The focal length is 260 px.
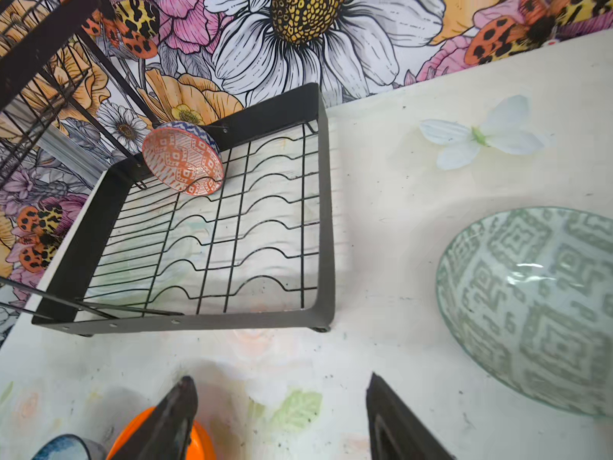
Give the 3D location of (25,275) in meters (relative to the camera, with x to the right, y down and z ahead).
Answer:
(-0.612, 0.090, 0.496)

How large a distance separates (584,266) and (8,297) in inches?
33.72

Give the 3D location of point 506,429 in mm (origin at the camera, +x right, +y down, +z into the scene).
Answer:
(139, 130, 190)

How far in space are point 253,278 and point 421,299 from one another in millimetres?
170

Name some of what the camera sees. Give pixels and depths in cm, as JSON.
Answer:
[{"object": "pale green bowl", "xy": [556, 311], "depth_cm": 21.6}, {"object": "orange-white bowl", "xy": [182, 157], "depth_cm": 36.3}]

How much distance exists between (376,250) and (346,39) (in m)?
0.28

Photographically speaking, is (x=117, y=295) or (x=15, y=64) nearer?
(x=15, y=64)

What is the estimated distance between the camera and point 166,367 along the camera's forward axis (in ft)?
0.95

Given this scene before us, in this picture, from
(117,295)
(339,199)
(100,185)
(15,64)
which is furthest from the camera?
(100,185)

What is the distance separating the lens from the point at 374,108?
0.39 m

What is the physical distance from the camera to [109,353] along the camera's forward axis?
32.6 centimetres

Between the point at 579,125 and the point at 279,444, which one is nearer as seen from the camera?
the point at 279,444

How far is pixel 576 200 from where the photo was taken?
0.827 feet

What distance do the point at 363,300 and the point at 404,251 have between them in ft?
0.21

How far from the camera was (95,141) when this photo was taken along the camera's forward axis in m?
0.58

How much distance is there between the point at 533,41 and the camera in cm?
36.0

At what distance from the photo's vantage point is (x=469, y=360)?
215mm

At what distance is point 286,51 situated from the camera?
0.39 meters
